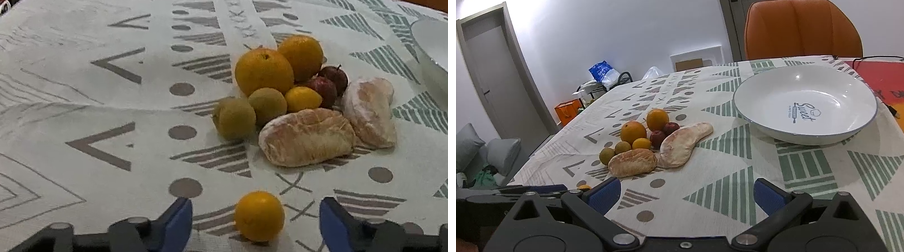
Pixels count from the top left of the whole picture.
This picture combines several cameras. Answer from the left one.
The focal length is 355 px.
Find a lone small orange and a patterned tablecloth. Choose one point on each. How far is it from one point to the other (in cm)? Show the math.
Lone small orange: pixel (259, 215), depth ≈ 16.4 cm
Patterned tablecloth: pixel (24, 136), depth ≈ 19.2 cm
Difference in the image plane ≈ 15.5 cm
Depth difference = 19.2 - 16.4 = 2.8 cm
Distance = sqrt(difference in the image plane^2 + depth difference^2) = sqrt(15.5^2 + 2.8^2) = 15.8 cm
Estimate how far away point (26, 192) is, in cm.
16.2
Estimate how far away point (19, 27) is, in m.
0.293
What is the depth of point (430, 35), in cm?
38.3
